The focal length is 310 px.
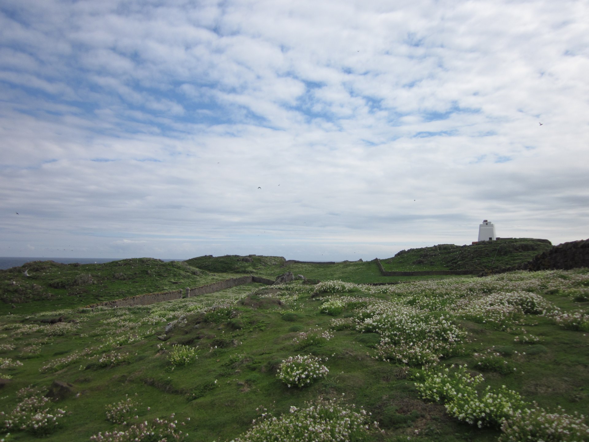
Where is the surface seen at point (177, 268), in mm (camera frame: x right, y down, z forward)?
(-20645, 8307, 55469)

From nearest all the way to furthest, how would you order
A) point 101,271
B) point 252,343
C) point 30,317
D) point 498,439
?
point 498,439 < point 252,343 < point 30,317 < point 101,271

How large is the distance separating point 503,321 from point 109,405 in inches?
528

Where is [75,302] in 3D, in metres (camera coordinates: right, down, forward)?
(-24.48, 9.10, 35.12)

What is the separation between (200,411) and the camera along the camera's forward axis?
28.2 feet

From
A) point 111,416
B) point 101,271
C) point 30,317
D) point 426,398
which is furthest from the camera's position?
point 101,271

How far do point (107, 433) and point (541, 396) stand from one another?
400 inches

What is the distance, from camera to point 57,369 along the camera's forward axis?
14.1 m

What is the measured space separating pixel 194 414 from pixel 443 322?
851 centimetres

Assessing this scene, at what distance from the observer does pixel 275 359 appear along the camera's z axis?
10.6 meters

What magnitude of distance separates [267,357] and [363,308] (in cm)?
631

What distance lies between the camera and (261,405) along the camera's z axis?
8.35 meters

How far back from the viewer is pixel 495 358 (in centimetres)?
852

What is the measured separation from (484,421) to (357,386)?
10.0ft

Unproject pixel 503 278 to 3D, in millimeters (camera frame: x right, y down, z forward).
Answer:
(14918, 4083, 22438)

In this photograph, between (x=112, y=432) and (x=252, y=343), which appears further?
(x=252, y=343)

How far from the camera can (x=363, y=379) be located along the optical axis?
8750 millimetres

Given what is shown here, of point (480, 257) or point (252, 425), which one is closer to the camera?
point (252, 425)

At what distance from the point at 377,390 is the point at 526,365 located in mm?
3840

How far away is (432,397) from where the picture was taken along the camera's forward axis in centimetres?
734

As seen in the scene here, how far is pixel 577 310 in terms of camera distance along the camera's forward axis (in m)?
11.0

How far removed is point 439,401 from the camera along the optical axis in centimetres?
721

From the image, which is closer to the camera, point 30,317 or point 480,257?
point 30,317
